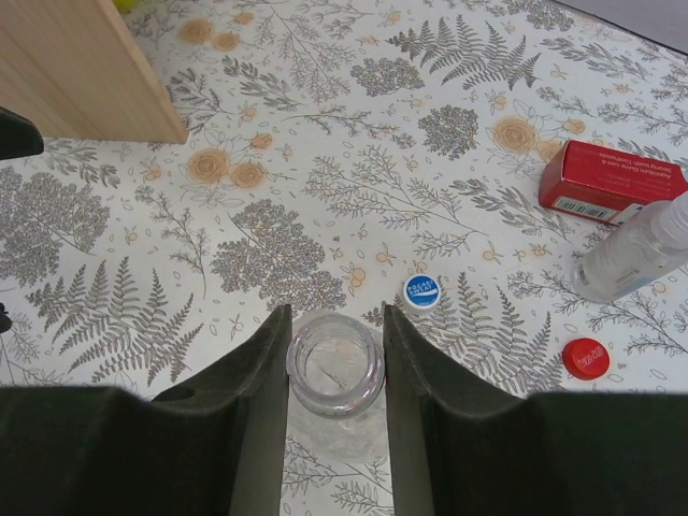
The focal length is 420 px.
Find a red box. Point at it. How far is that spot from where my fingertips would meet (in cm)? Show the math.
Where the fingertips would meet: at (340, 317), depth ~ 14.9 cm
Red box: at (591, 182), depth ~ 31.6 cm
Ahead = object depth - fingertip depth = 31.6 - 14.9 = 16.7 cm
Right of the fingertips ~ 18.8 cm
Down from the fingertips ~ -8.0 cm
Distance = sqrt(ahead**2 + right**2 + down**2) = sqrt(16.7**2 + 18.8**2 + (-8.0)**2) = 26.4 cm
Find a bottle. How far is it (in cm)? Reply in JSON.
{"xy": [648, 246], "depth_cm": 25.0}
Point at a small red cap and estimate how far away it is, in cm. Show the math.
Pixel: (584, 355)
Edges: (566, 368), (606, 348)
Size in the image = sqrt((606 - 566)**2 + (368 - 348)**2) = 45 px
Physical size ~ 3.2 cm
Distance from the camera = focal length * physical size / size in the image = 420 * 3.2 / 45 = 29.9 cm
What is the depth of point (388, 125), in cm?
40.3
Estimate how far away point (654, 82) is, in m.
0.41
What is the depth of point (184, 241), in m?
0.37
